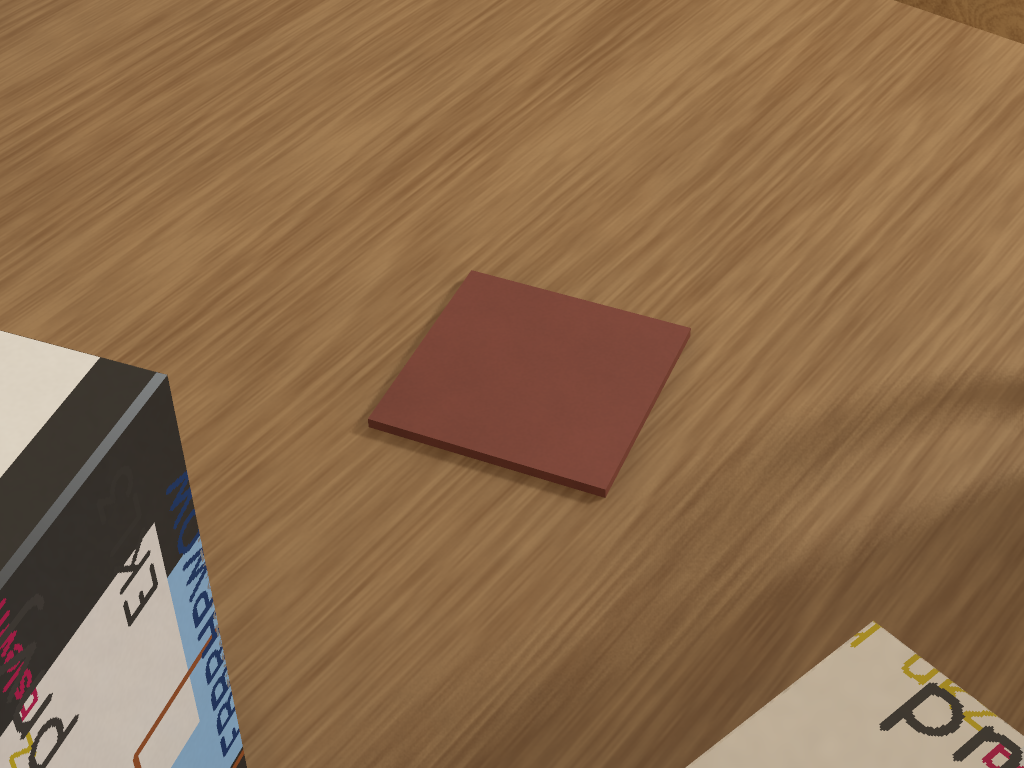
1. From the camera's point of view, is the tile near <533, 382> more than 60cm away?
Nope.
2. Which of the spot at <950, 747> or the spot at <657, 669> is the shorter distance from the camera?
The spot at <950, 747>.
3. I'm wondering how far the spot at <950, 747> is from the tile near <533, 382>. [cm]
About 13.7cm.
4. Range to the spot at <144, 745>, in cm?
About 20.7cm.
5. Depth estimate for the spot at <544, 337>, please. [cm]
About 39.4cm.
